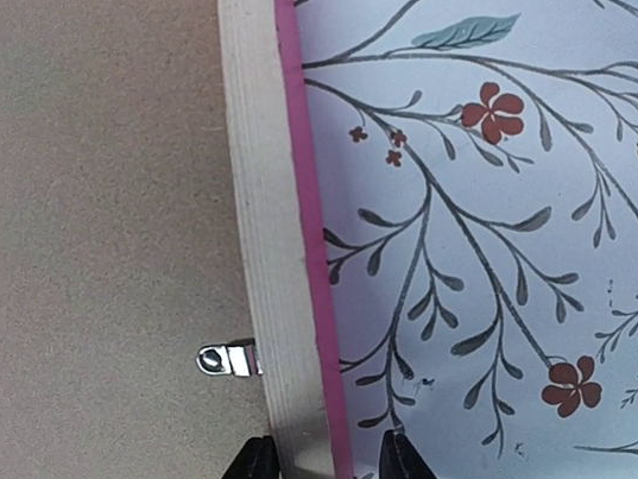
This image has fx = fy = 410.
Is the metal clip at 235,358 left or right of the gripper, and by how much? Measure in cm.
2 cm to the left
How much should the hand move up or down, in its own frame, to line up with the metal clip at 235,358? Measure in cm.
2 cm up
